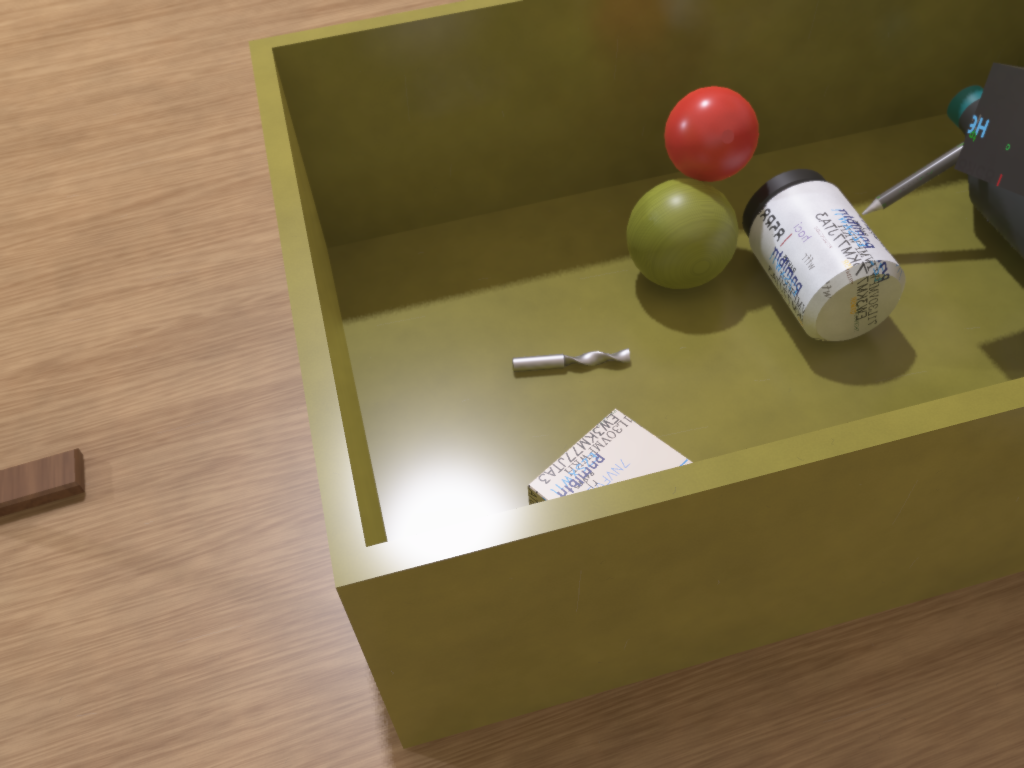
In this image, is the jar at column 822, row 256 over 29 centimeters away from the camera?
yes

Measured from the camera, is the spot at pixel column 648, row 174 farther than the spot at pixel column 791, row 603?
yes

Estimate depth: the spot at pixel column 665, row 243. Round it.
roughly 61 centimeters

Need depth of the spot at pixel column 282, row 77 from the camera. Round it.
roughly 60 centimeters

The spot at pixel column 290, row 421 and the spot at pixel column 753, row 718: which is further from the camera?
the spot at pixel column 290, row 421

